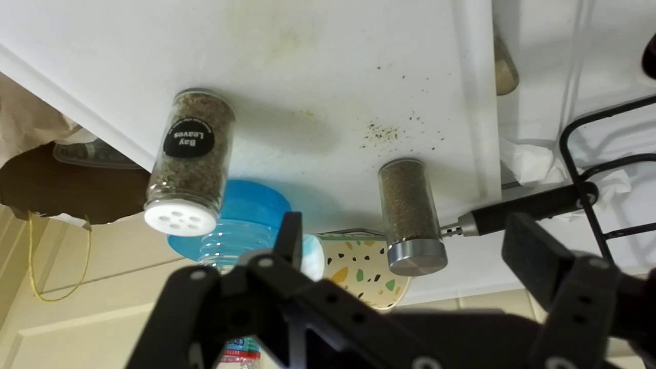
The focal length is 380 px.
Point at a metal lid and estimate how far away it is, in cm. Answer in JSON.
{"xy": [417, 257], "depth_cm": 27.4}
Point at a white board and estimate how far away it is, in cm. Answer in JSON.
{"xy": [318, 66], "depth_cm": 23.5}
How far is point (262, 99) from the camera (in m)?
0.257
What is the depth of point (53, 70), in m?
0.235
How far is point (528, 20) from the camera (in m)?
0.265
